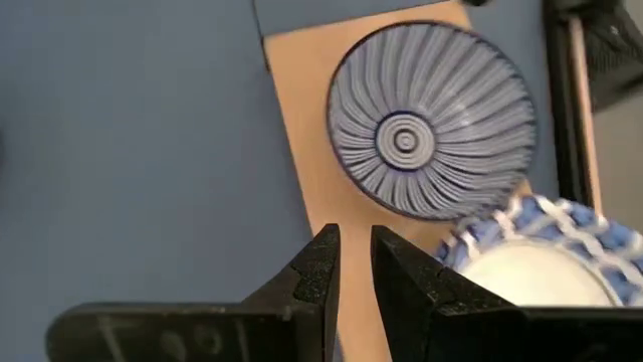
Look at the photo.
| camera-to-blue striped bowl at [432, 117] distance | 22.8 cm |
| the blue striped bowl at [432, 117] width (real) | 11.8 cm |
